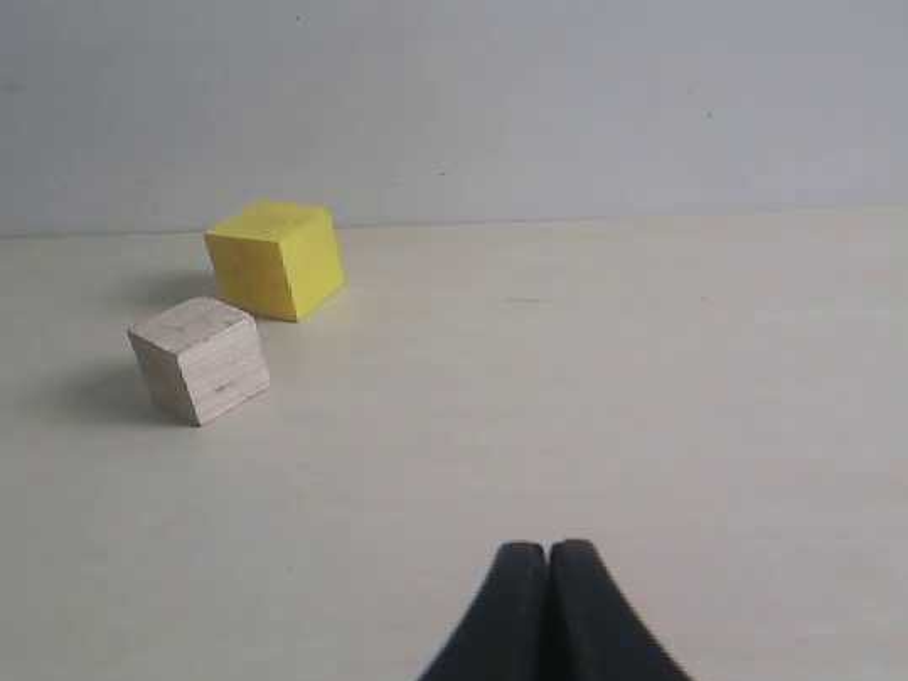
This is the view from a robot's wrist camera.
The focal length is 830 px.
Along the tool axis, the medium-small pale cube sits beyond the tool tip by 333 mm.
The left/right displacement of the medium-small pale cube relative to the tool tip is 182 mm to the left.
